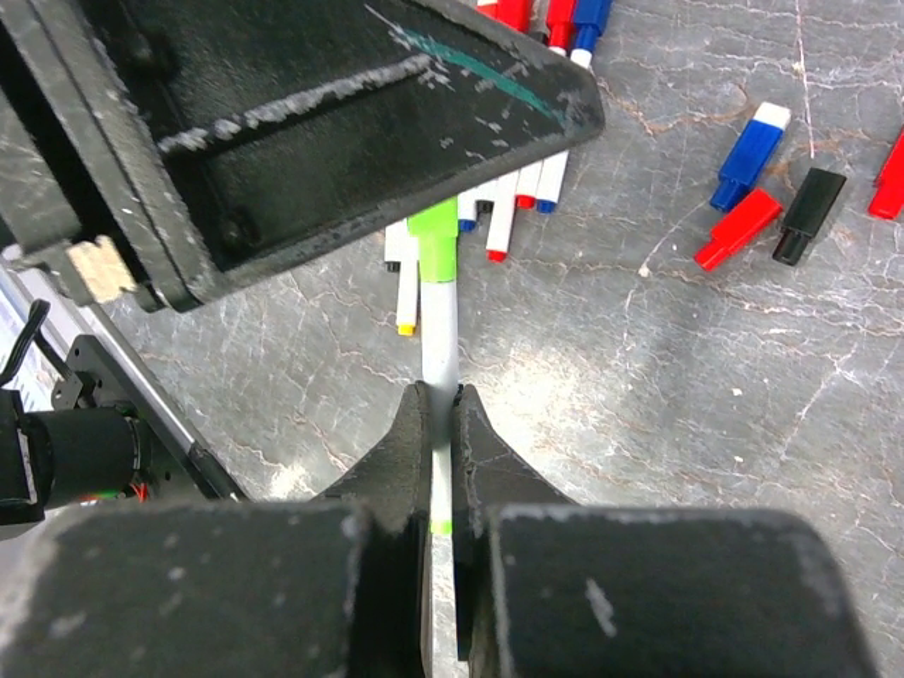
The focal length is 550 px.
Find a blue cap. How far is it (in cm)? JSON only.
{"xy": [595, 21], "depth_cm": 23.3}
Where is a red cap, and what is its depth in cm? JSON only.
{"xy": [757, 211], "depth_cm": 20.1}
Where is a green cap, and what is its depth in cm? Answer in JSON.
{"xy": [434, 226], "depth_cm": 12.9}
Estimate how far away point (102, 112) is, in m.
0.08
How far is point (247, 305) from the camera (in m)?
0.34
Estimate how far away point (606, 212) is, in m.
0.24
